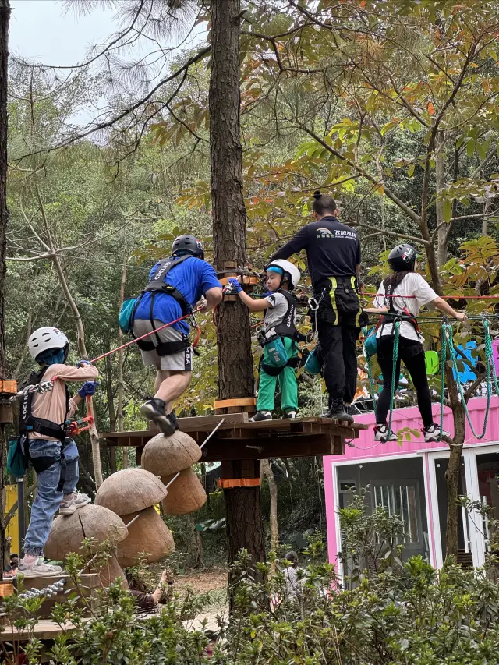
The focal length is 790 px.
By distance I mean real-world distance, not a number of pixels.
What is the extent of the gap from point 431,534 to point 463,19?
9.79 m

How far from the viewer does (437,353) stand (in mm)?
9023

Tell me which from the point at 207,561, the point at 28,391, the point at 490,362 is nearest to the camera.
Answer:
the point at 28,391

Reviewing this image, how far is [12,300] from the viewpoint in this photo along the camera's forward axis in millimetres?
20531

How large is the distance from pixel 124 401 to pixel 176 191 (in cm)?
1651

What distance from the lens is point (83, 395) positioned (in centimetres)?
649

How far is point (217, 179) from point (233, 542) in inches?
131

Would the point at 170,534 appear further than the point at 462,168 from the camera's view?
No

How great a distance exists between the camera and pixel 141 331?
620 cm

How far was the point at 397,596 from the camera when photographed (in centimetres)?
430

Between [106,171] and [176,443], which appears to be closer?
[176,443]

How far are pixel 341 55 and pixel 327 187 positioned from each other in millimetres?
1505

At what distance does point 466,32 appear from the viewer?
320 inches

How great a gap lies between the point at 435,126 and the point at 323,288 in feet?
7.86

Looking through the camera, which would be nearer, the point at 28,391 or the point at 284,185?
the point at 28,391

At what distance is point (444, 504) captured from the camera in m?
15.1

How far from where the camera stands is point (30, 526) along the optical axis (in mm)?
5625

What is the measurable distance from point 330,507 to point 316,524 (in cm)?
893

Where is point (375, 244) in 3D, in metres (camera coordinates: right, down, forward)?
(3.04, -2.13, 19.00)

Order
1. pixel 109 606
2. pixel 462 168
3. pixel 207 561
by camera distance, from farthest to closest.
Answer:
pixel 207 561, pixel 462 168, pixel 109 606

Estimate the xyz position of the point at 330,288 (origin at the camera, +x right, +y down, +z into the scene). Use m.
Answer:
(0.67, -0.36, 6.50)

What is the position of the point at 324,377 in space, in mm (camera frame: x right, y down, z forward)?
(626, 376, 6543)

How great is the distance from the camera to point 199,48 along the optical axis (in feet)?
37.2
